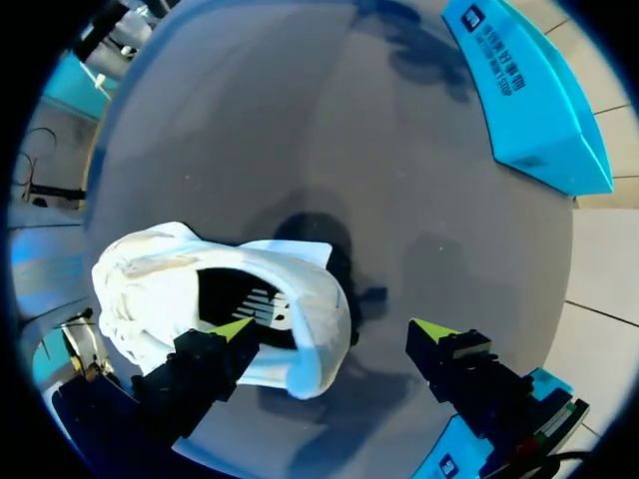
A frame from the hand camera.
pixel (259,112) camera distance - 17.5 centimetres
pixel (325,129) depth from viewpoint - 18.2 centimetres
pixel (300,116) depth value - 17.9 centimetres
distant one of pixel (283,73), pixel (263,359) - pixel (283,73)
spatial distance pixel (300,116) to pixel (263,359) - 21.4 centimetres
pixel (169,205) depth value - 17.3 centimetres
